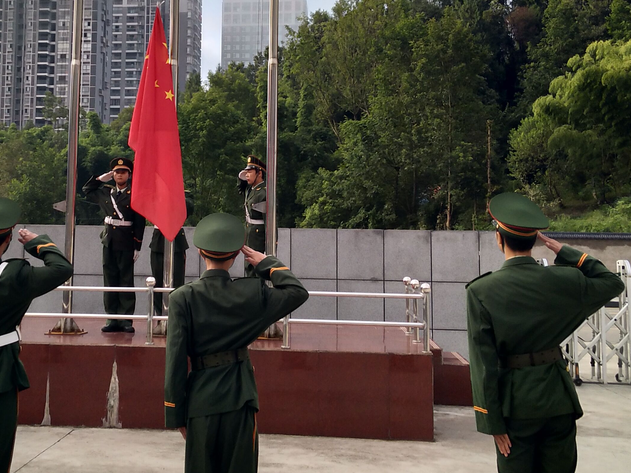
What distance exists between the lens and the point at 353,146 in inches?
1383

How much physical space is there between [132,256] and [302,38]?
4226cm

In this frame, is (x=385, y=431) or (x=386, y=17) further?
(x=386, y=17)

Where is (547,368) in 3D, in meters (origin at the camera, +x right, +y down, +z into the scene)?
(0.90, 0.51, 3.74)

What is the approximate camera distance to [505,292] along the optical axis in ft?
12.3

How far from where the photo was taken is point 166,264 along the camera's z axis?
26.1ft

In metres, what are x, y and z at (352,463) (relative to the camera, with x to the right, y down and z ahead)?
(0.23, 1.54, 6.43)

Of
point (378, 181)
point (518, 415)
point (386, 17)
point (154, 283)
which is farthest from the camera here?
point (386, 17)

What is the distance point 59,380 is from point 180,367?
149 inches

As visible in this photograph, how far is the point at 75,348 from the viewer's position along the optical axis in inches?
283

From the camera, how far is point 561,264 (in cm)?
389

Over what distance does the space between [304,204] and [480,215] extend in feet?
22.4

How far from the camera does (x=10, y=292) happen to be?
3.85 meters

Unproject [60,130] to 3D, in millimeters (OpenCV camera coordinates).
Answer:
(-17625, -7275, 59810)

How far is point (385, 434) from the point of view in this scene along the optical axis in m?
7.27

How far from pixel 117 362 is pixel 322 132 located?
3325 cm

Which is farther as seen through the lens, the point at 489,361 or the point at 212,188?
the point at 212,188

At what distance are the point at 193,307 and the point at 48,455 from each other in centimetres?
304

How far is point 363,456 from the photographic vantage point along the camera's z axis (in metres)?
6.66

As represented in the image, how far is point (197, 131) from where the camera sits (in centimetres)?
3577

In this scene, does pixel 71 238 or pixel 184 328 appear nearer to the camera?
pixel 184 328

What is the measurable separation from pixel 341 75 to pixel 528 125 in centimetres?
1047

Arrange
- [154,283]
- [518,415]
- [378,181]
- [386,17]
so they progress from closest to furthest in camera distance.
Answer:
1. [518,415]
2. [154,283]
3. [378,181]
4. [386,17]
